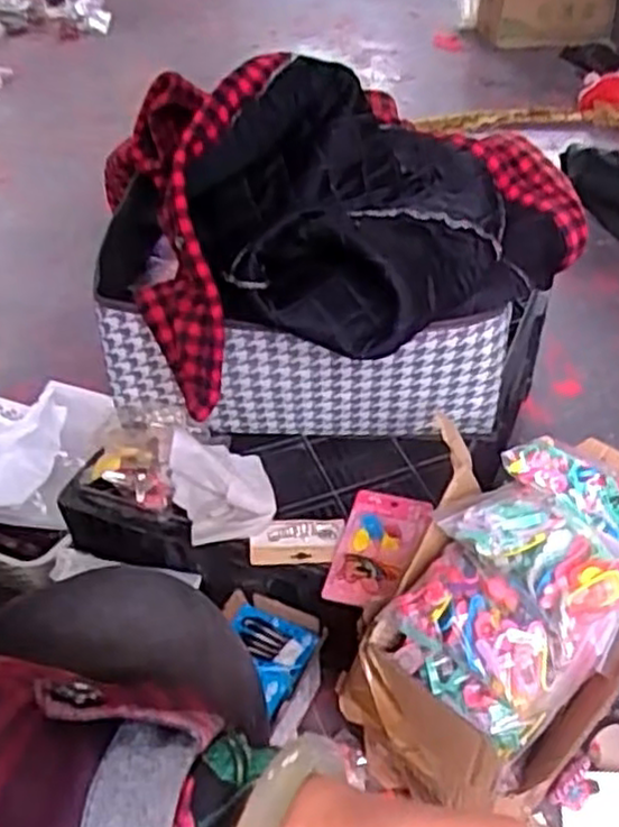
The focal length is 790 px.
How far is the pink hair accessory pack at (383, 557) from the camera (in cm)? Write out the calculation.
Opposite edges: (398, 496), (357, 608)
True size: about 11.7 cm
Size in pixels = sqrt((398 - 357)^2 + (608 - 496)^2) = 119 px
Distance = focal length * true size / size in pixels = 790 * 11.7 / 119 = 77.7 cm
